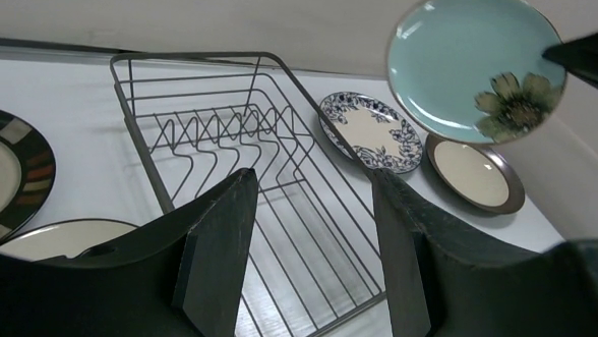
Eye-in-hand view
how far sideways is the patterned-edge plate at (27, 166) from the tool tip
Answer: Left by 333 millimeters.
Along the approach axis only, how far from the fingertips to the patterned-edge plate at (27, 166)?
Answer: Approx. 168 millimeters.
